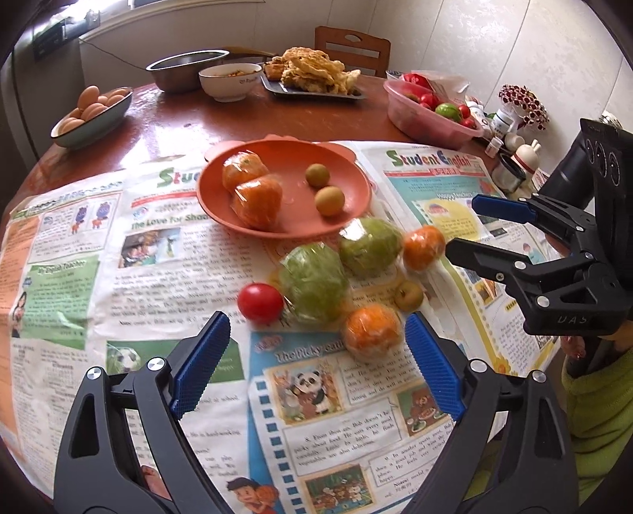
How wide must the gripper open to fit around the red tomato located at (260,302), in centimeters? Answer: Around 2.9 centimeters, I'd say.
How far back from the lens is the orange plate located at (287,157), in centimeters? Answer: 24.9 centimeters, roughly.
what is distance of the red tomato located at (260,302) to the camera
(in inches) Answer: Around 5.7 inches.
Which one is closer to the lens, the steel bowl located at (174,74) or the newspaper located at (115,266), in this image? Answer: I'd say the newspaper.
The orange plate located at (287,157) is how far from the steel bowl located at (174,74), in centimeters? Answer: My estimate is 34.7 centimeters.
